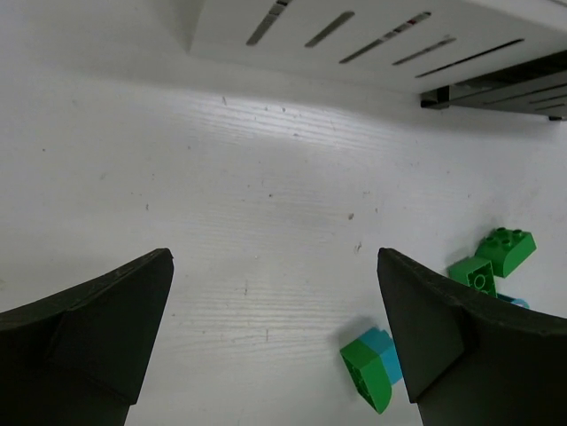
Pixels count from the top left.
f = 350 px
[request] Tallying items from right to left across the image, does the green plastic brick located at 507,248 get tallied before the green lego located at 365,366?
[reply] Yes.
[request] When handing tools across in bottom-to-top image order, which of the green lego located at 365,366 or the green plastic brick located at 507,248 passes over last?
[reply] The green plastic brick.
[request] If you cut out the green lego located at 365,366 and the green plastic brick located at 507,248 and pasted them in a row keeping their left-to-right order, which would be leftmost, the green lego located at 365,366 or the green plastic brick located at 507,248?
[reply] The green lego.
